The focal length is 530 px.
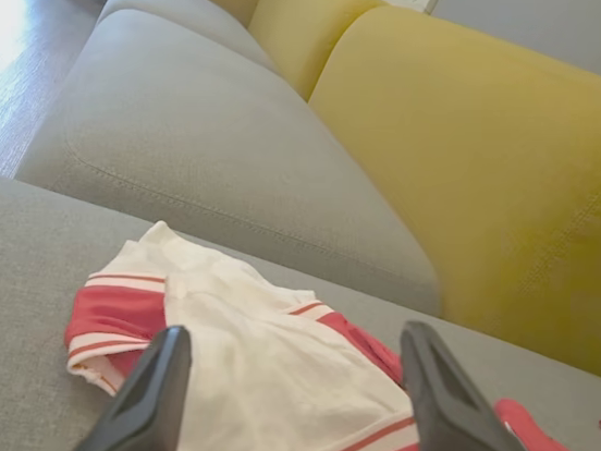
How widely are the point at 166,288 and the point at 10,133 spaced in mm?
1231

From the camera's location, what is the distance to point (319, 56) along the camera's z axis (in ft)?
5.684

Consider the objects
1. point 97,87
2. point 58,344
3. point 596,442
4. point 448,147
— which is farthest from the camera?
point 448,147

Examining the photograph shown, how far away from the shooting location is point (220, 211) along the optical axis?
1.993ft

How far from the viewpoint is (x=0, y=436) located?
0.191 meters

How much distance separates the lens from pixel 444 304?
0.805 m

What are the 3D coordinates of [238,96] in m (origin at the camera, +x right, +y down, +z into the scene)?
(-0.114, -0.235, 1.014)

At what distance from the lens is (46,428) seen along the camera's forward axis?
0.203 m

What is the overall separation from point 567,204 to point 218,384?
24.20 inches

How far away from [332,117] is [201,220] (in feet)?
2.985

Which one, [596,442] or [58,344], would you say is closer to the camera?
[58,344]

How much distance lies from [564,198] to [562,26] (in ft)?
2.539

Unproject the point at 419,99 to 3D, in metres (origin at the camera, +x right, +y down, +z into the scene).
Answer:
(0.235, -0.246, 1.094)

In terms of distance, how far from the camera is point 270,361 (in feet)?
0.804

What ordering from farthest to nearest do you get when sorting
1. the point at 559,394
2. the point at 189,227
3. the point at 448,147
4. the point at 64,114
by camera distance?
the point at 448,147 → the point at 64,114 → the point at 189,227 → the point at 559,394

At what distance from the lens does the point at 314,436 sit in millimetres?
232

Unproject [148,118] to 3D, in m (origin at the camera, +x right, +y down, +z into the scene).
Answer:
(-0.191, -0.133, 0.686)

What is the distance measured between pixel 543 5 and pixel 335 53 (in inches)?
21.47

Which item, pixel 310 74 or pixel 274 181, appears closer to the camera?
pixel 274 181

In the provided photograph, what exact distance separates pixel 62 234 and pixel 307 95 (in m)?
1.466

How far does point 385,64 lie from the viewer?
128.4 centimetres

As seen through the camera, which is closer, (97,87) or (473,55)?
(97,87)

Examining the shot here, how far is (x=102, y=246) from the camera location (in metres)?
0.349
